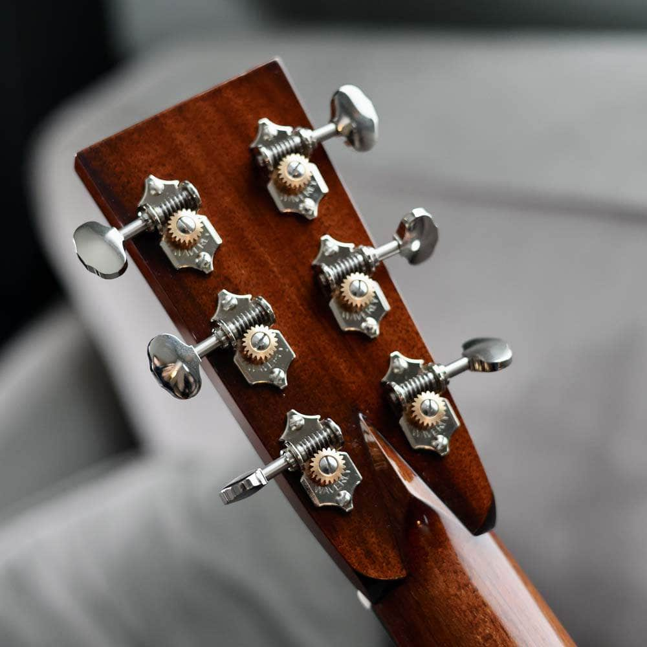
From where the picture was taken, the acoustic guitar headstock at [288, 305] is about 40.5 centimeters away.
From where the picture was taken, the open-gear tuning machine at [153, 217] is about 38.4 centimeters away.
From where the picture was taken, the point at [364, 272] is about 40.7 centimeters away.
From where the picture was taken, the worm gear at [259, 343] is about 39.0 centimeters away.
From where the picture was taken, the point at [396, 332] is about 41.5 centimeters away.
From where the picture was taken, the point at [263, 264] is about 40.3 centimeters away.
